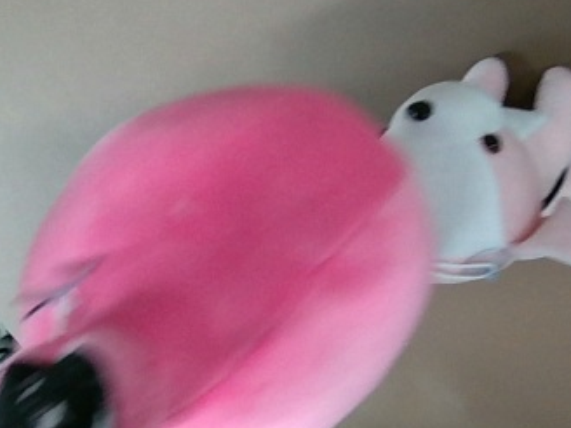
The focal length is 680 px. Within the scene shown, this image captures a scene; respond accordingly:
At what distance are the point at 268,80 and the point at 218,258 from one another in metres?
0.411

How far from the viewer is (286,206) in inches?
8.53

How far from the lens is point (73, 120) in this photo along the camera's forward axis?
80.7 centimetres

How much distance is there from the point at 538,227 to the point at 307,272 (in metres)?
0.202

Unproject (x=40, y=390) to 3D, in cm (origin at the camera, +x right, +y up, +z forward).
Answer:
(-6.1, -4.4, 16.4)

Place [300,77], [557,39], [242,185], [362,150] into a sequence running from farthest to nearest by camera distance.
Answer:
1. [300,77]
2. [557,39]
3. [362,150]
4. [242,185]

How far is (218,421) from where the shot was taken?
20.5 cm

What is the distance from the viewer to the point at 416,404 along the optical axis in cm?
75.4

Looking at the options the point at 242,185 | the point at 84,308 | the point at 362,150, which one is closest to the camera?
the point at 84,308

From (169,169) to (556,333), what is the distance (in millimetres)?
464

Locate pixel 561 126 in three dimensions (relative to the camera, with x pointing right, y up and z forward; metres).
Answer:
(0.170, 0.054, 0.419)

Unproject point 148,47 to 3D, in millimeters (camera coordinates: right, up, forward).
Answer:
(-129, 156, 658)

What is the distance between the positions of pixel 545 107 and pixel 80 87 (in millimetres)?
517

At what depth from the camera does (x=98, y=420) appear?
162 mm

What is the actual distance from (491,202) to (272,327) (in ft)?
0.626

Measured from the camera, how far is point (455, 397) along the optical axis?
707mm

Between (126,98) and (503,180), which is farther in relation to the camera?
(126,98)

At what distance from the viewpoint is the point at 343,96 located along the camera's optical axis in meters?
0.557

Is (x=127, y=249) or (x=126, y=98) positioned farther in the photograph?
(x=126, y=98)

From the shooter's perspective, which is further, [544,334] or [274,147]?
[544,334]

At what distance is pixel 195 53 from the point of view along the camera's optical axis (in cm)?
62.7

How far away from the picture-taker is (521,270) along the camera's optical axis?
0.557m

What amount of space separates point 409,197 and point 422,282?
0.033 metres
